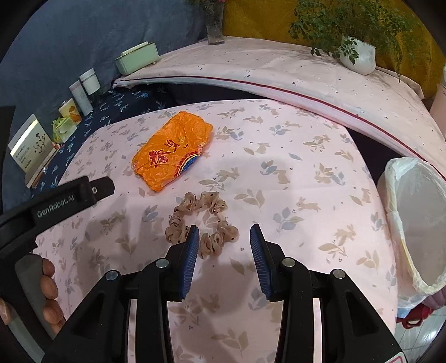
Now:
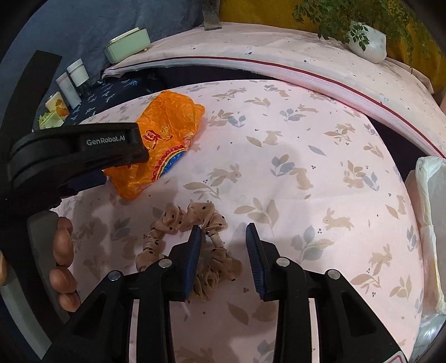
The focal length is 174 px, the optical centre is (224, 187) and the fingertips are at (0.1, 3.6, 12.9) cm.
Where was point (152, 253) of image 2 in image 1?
[177, 226]
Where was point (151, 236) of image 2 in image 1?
[175, 215]
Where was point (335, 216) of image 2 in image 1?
[305, 202]
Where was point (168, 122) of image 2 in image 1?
[185, 134]
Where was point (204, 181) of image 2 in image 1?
[213, 179]
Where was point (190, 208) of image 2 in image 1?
[202, 195]
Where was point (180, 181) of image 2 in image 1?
[195, 179]
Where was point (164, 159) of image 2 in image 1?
[183, 161]
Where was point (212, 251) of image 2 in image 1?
[218, 222]
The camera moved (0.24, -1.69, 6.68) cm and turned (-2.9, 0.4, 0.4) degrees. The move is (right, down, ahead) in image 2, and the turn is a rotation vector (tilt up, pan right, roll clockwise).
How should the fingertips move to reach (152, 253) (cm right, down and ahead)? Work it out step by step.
In image 1: (177, 226)
Lens distortion: too large to triangulate
Depth ≈ 11.7 cm
Right of the camera ≈ -5.4 cm
Down from the camera ≈ 5.0 cm
From the fingertips = (right, down, depth) - fingertips = (-5.4, 5.0, 11.7) - (0.1, 3.6, 12.9) = (-5.5, 1.4, -1.2) cm
Between the fingers? no
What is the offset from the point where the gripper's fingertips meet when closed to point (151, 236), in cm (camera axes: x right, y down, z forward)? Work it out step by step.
In image 1: (175, 215)
Lens distortion: too large to triangulate
Depth ≈ 12.6 cm
Right of the camera ≈ -5.8 cm
Down from the camera ≈ 3.9 cm
From the fingertips = (right, down, depth) - fingertips = (-5.8, 3.9, 12.6) - (0.1, 3.6, 12.9) = (-5.9, 0.3, -0.3) cm
Between the fingers? no
